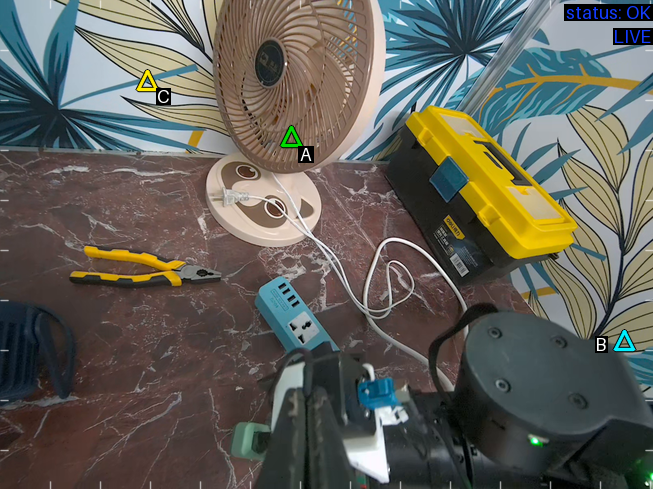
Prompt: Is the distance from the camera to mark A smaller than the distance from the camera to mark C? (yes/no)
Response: yes

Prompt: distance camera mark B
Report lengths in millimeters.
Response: 583 millimetres

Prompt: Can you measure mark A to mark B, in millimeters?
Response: 729 millimetres

